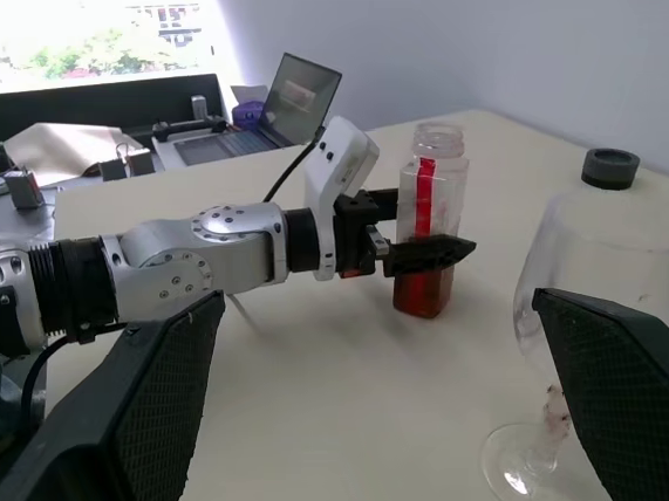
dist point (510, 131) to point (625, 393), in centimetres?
approx 74.5 cm
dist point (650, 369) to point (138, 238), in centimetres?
approx 27.6 cm
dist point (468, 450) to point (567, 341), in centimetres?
approx 21.2 cm
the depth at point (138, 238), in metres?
That's 0.284 m.
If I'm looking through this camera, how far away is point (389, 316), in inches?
It's about 14.8 in away.
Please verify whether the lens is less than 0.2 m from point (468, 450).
Nope.
